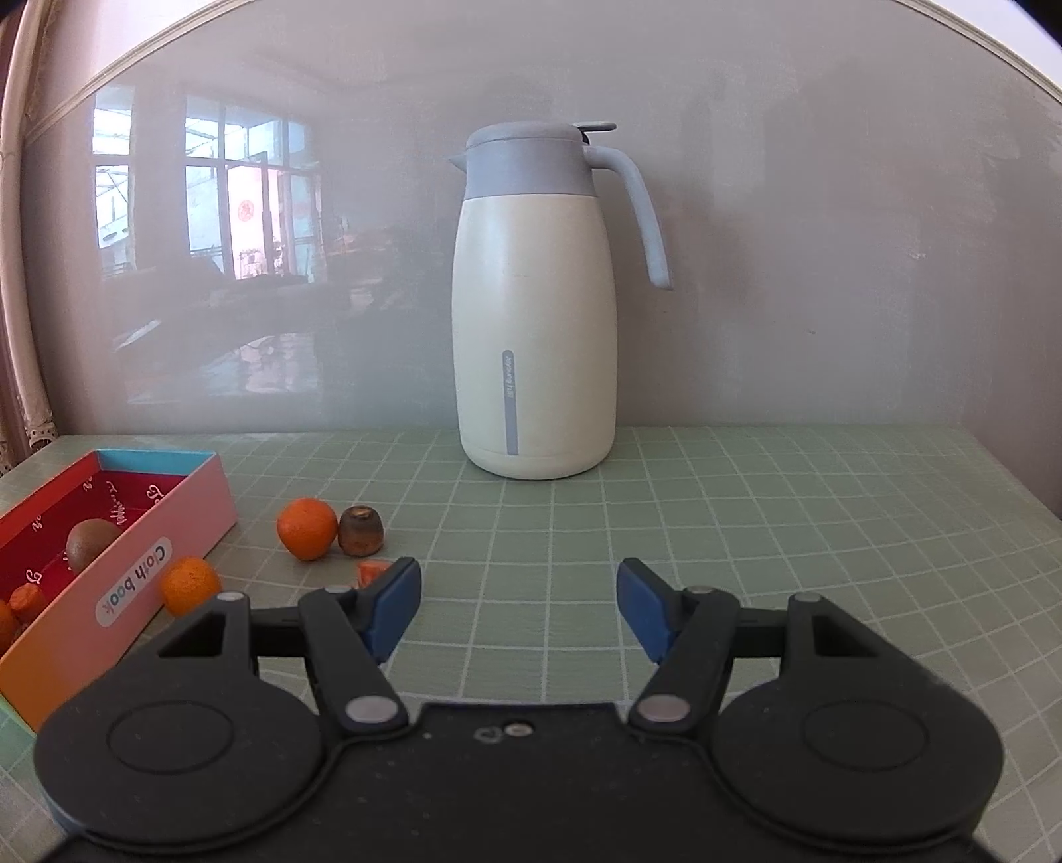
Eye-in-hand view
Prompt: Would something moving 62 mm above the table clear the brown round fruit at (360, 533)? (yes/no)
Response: yes

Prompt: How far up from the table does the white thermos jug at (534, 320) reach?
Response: The white thermos jug at (534, 320) rises 248 mm from the table.

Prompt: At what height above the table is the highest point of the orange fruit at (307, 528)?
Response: Measured up from the table, the highest point of the orange fruit at (307, 528) is at 35 mm.

